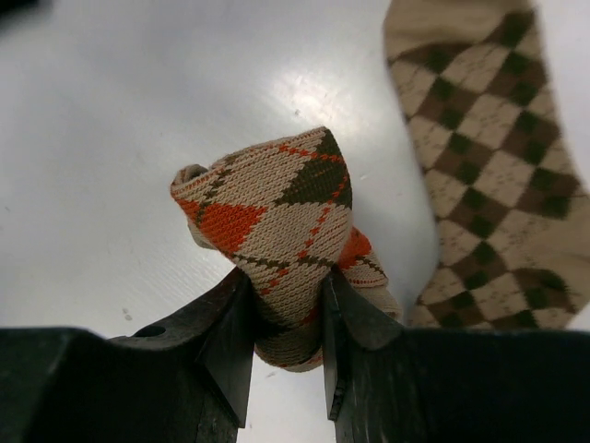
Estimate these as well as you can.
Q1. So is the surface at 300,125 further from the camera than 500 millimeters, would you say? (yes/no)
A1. no

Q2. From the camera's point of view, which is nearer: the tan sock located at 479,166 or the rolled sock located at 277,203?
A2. the rolled sock

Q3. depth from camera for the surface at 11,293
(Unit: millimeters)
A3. 266 millimeters

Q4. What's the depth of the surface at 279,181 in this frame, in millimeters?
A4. 109 millimeters

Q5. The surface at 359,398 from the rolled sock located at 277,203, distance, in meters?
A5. 0.064 meters

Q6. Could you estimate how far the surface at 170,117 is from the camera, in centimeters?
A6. 23.4 centimeters

